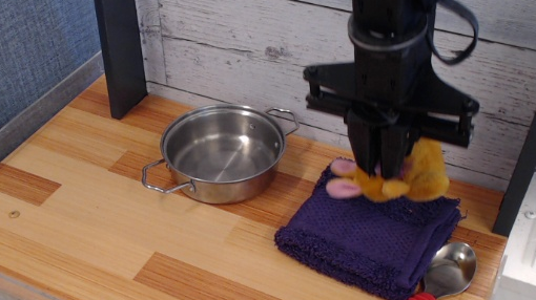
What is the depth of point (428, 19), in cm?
34.4
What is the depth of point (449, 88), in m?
0.356
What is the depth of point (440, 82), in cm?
36.0
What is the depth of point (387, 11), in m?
0.310
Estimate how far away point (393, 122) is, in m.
0.378
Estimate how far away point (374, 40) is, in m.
0.323
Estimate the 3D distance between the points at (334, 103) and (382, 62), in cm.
5.7
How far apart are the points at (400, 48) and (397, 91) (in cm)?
3.3
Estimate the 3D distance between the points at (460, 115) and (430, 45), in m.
0.046
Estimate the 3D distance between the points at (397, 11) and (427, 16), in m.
0.043
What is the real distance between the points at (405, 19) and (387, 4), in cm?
1.2
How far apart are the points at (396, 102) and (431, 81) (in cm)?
2.6
